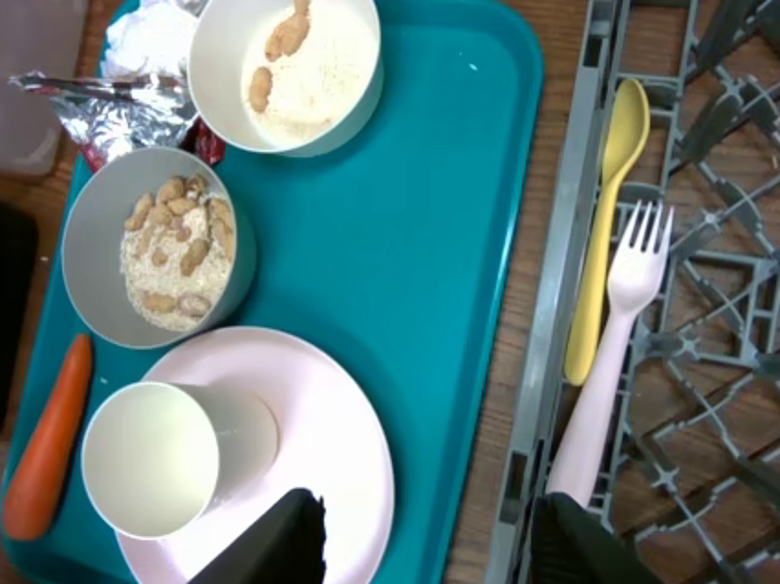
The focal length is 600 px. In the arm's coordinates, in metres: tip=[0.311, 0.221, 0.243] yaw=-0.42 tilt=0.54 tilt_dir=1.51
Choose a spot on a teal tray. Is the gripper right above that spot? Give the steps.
Teal tray: pixel (383, 216)
Spot straight below the gripper: (517, 398)
Offset right in the image ~ -0.080 m
Offset up in the image ~ 0.108 m
Image right, in the arm's axes = (cos(yaw), sin(yaw)) = (cos(-0.42), sin(-0.42)) = (0.913, -0.408)
Image up, in the arm's axes = (-sin(yaw), cos(yaw)) = (0.408, 0.913)
Move = offset right * image right + offset up * image up = -0.080 * (0.913, -0.408) + 0.108 * (0.408, 0.913) = (-0.029, 0.131) m
Goal = tip + move = (0.311, 0.221) + (-0.029, 0.131) = (0.282, 0.352) m
Length of the move = sqrt((-0.029)**2 + 0.131**2) = 0.134 m
Lined up (within 0.02 m)? 0.134 >= 0.02, so no
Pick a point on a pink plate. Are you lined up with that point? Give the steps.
Pink plate: pixel (266, 363)
Spot straight below the gripper: (517, 398)
Offset right in the image ~ -0.151 m
Offset up in the image ~ 0.019 m
Image right, in the arm's axes = (cos(yaw), sin(yaw)) = (cos(-0.42), sin(-0.42)) = (0.913, -0.408)
Image up, in the arm's axes = (-sin(yaw), cos(yaw)) = (0.408, 0.913)
Move = offset right * image right + offset up * image up = -0.151 * (0.913, -0.408) + 0.019 * (0.408, 0.913) = (-0.130, 0.079) m
Goal = tip + move = (0.311, 0.221) + (-0.130, 0.079) = (0.181, 0.300) m
Length of the move = sqrt((-0.130)**2 + 0.079**2) = 0.152 m
Lined up (within 0.02 m)? 0.152 >= 0.02, so no
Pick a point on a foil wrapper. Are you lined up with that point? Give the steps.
Foil wrapper: pixel (130, 114)
Spot straight below the gripper: (517, 398)
Offset right in the image ~ -0.228 m
Offset up in the image ~ 0.170 m
Image right, in the arm's axes = (cos(yaw), sin(yaw)) = (cos(-0.42), sin(-0.42)) = (0.913, -0.408)
Image up, in the arm's axes = (-sin(yaw), cos(yaw)) = (0.408, 0.913)
Move = offset right * image right + offset up * image up = -0.228 * (0.913, -0.408) + 0.170 * (0.408, 0.913) = (-0.139, 0.248) m
Goal = tip + move = (0.311, 0.221) + (-0.139, 0.248) = (0.172, 0.469) m
Length of the move = sqrt((-0.139)**2 + 0.248**2) = 0.284 m
Lined up (within 0.02 m)? 0.284 >= 0.02, so no
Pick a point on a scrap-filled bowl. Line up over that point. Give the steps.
Scrap-filled bowl: pixel (193, 224)
Spot straight below the gripper: (517, 398)
Offset right in the image ~ -0.204 m
Offset up in the image ~ 0.107 m
Image right, in the arm's axes = (cos(yaw), sin(yaw)) = (cos(-0.42), sin(-0.42)) = (0.913, -0.408)
Image up, in the arm's axes = (-sin(yaw), cos(yaw)) = (0.408, 0.913)
Move = offset right * image right + offset up * image up = -0.204 * (0.913, -0.408) + 0.107 * (0.408, 0.913) = (-0.143, 0.181) m
Goal = tip + move = (0.311, 0.221) + (-0.143, 0.181) = (0.168, 0.402) m
Length of the move = sqrt((-0.143)**2 + 0.181**2) = 0.231 m
Already lined up (within 0.02 m)? 0.231 >= 0.02, so no
